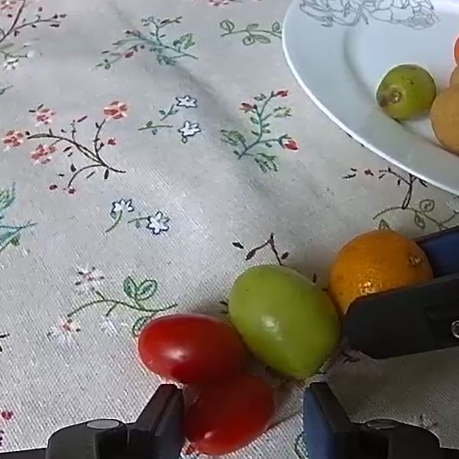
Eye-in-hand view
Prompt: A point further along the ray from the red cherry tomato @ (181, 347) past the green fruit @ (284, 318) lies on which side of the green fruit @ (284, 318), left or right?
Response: right

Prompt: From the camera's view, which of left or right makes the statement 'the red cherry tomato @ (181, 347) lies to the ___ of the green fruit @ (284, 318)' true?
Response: left

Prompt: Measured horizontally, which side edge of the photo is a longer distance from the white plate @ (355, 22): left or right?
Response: left

